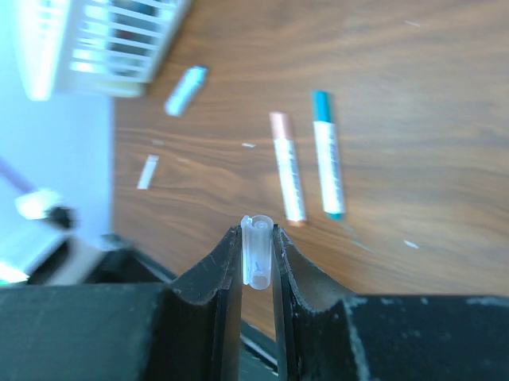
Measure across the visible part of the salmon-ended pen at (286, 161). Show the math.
Actual span ≈ 12.2 cm
Opposite edges: (278, 112), (297, 225)
Span in pixels = √((297 − 278)² + (225 − 112)²) = 115 px
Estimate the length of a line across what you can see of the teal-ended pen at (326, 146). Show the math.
Actual span ≈ 12.2 cm
Opposite edges: (320, 90), (335, 219)
Span in pixels = √((335 − 320)² + (219 − 90)²) = 130 px
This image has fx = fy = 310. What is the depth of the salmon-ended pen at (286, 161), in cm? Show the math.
Distance = focal length × actual span / span in pixels = 310 × 12.2 / 115 = 32.9 cm
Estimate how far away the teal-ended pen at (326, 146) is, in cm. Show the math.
Distance = focal length × actual span / span in pixels = 310 × 12.2 / 130 = 29.1 cm
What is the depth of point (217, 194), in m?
0.432
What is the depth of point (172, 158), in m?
0.512
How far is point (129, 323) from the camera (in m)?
0.032
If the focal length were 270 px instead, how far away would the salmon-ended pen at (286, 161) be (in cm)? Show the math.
Distance = focal length × actual span / span in pixels = 270 × 12.2 / 115 = 28.6 cm
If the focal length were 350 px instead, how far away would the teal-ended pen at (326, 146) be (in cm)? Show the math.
Distance = focal length × actual span / span in pixels = 350 × 12.2 / 130 = 32.8 cm
